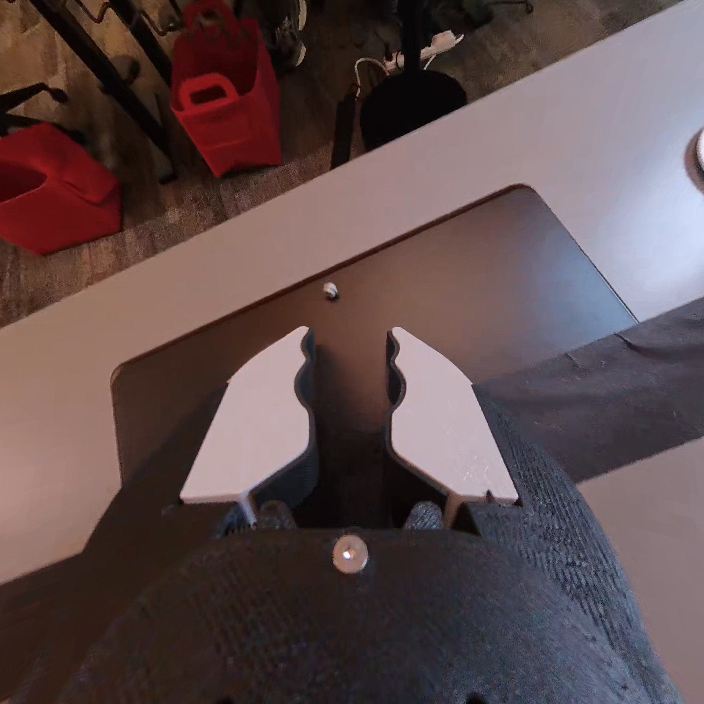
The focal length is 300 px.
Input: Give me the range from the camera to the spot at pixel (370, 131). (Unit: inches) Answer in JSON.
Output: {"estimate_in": 41.7}
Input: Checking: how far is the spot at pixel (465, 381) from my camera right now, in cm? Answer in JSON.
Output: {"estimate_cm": 9.5}
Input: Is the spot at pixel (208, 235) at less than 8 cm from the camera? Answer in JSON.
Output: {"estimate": false}
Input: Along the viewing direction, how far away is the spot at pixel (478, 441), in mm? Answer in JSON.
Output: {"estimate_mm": 75}
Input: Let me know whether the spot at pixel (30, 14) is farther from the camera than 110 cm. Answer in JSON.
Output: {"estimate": true}
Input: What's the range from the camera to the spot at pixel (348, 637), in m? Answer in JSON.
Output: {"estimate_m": 0.041}
